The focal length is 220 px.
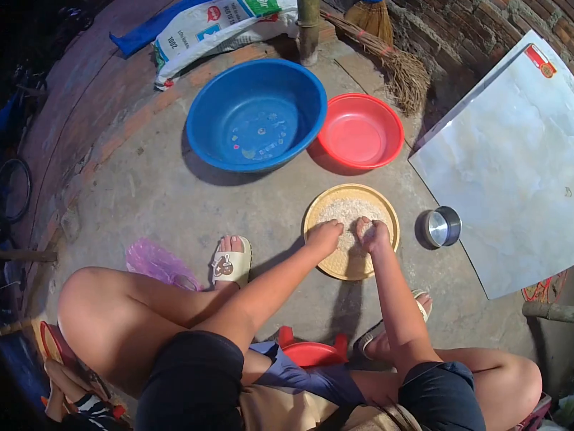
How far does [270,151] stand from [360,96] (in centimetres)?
33.1

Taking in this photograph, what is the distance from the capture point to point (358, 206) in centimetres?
59.7

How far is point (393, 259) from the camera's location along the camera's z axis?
438 mm

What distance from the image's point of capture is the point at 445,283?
21.15 inches

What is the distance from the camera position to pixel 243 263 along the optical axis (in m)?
0.569

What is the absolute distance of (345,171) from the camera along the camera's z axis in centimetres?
64.5

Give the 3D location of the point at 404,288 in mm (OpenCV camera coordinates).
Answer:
(229, 146, 376)

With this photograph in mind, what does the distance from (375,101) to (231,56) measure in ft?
1.897

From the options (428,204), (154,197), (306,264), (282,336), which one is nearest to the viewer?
(306,264)

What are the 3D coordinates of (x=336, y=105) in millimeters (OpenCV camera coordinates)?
(142, -335, 599)

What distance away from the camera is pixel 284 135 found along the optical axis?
68.4 centimetres

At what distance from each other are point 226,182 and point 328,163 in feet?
1.070

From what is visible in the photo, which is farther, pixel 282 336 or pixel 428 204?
pixel 428 204

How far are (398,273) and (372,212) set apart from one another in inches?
8.83

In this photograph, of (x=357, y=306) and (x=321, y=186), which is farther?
(x=321, y=186)

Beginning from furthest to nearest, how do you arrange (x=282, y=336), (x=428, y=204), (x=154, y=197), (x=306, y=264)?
1. (x=154, y=197)
2. (x=428, y=204)
3. (x=282, y=336)
4. (x=306, y=264)

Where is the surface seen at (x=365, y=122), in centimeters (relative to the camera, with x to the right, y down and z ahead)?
(24.0, -29.2, 61.6)

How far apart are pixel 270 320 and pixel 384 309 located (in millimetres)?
350

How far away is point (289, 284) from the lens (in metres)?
0.409

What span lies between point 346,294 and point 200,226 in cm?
48.1

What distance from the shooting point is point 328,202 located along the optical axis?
624mm

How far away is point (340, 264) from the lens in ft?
1.943

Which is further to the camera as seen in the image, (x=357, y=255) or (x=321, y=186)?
(x=321, y=186)
